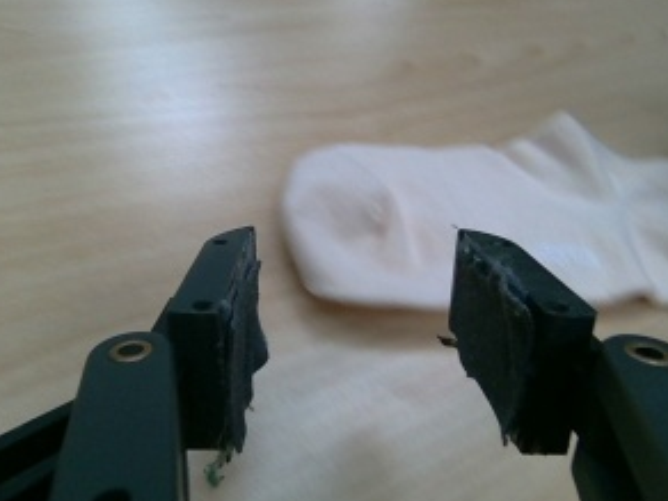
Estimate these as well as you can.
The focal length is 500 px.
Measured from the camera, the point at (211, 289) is 7.7 cm away.
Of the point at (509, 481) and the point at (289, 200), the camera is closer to the point at (509, 481).
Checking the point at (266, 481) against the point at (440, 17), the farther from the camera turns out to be the point at (440, 17).
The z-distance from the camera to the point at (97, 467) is 5.0 cm.
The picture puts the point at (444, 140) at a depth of 21.2 cm.
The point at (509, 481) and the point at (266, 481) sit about 6.0 cm from each other.
